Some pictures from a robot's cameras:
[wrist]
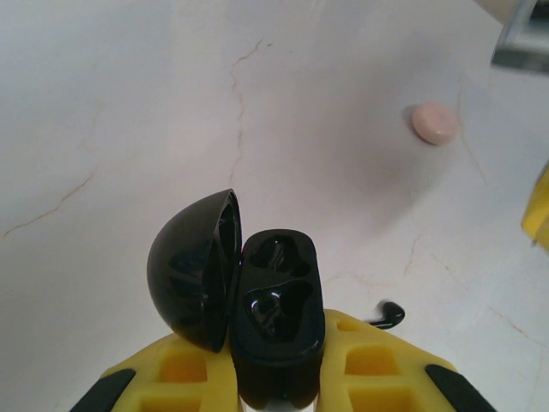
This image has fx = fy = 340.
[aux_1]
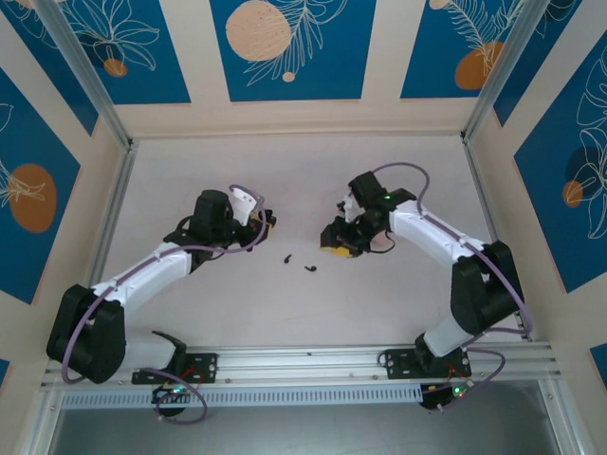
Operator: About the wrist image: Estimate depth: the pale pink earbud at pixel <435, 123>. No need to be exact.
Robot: Approx. 346 mm
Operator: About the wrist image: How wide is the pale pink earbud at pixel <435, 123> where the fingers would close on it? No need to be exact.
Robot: Approx. 49 mm
